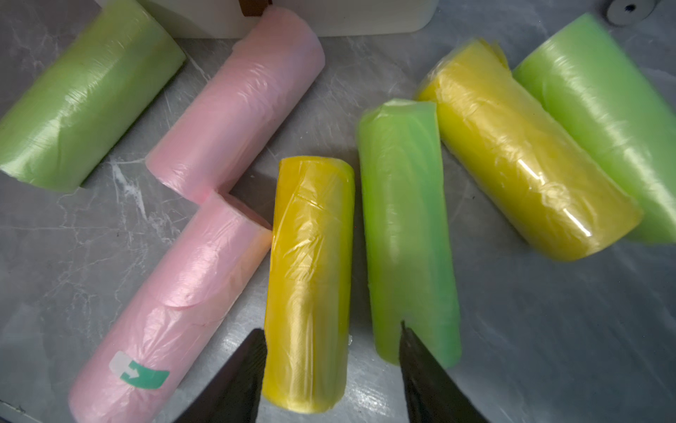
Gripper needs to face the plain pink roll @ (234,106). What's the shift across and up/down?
Needs 2.4 inches to the left and 2.9 inches up to point at the plain pink roll @ (234,106).
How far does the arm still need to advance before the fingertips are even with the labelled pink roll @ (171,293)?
The labelled pink roll @ (171,293): 1.2 inches.
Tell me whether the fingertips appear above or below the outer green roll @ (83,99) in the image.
In the image, the fingertips are below the outer green roll @ (83,99).
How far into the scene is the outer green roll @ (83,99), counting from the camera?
6.2 inches.
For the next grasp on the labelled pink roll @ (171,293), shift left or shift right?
That's left.
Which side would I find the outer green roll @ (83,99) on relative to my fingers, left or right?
Left!
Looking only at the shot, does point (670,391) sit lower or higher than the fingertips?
In the shot, point (670,391) appears lower than the fingertips.
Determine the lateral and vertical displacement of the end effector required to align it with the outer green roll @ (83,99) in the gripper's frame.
To center the outer green roll @ (83,99) on the tool axis, the gripper moves 6.5 inches to the left and 3.0 inches up.
